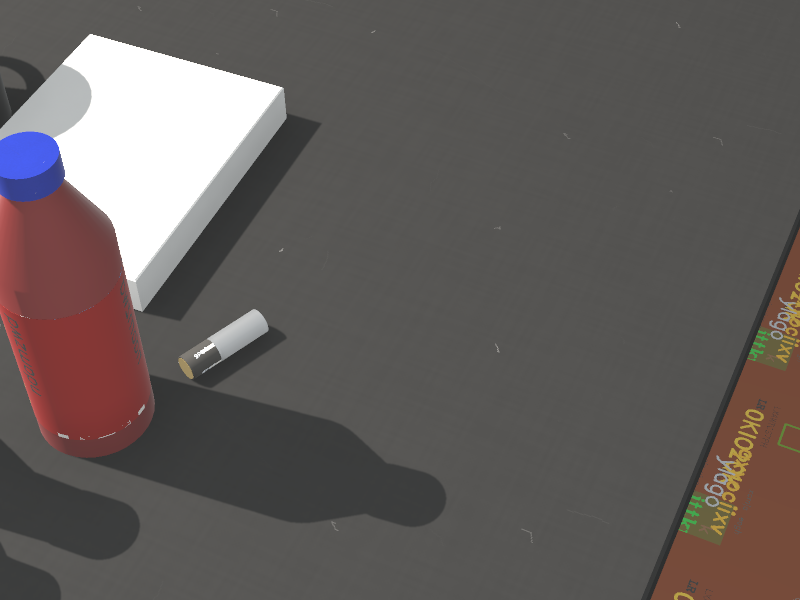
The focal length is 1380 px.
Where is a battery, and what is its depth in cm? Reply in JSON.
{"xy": [223, 344], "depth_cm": 72.8}
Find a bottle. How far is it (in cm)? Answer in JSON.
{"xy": [68, 306], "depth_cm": 61.4}
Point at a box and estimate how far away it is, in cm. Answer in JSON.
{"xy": [151, 145], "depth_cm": 81.4}
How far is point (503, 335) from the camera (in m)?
0.747
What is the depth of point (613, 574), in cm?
64.8
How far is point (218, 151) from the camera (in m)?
0.810
